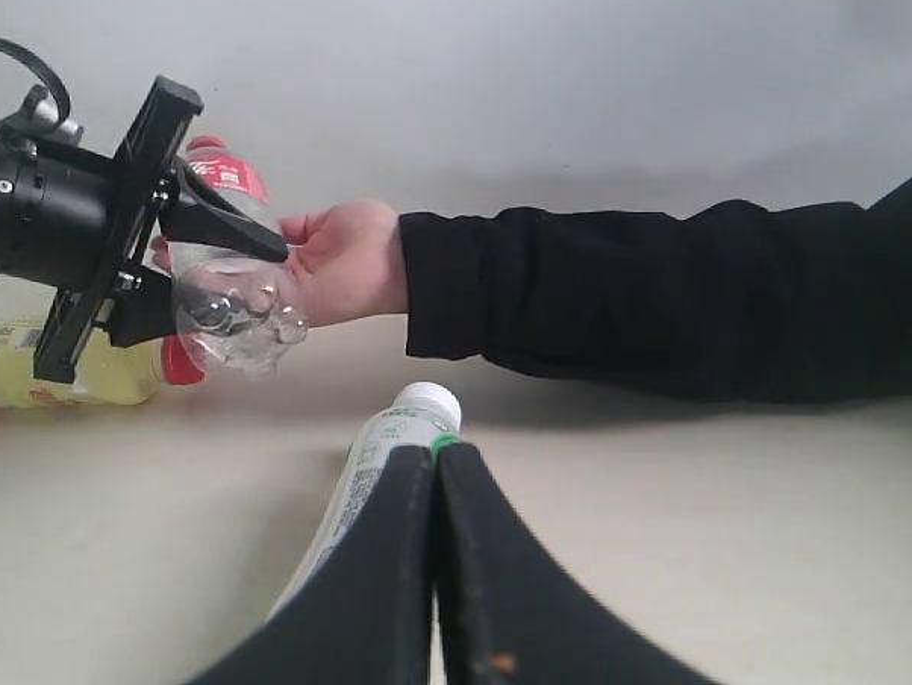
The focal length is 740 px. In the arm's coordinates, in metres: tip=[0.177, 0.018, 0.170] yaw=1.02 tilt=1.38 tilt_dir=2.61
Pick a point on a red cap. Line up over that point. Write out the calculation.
Red cap: pixel (179, 370)
Going straight down, the gripper lands: below the picture
Gap right in the picture ≈ -0.173 m
Gap up in the picture ≈ 0.312 m
Picture right, in the arm's axes = (cos(yaw), sin(yaw)) = (cos(1.02), sin(1.02)) = (0.523, 0.852)
Picture up, in the arm's axes = (-sin(yaw), cos(yaw)) = (-0.852, 0.523)
Move = gap right · picture right + gap up · picture up = -0.173 · (0.523, 0.852) + 0.312 · (-0.852, 0.523) = (-0.356, 0.016) m
Goal = tip + move = (0.177, 0.018) + (-0.356, 0.016) = (-0.179, 0.034) m
Length of the move = √((-0.356)² + 0.016²) = 0.356 m
Lined up already (within 0.02 m)? 0.356 ≥ 0.02, so no
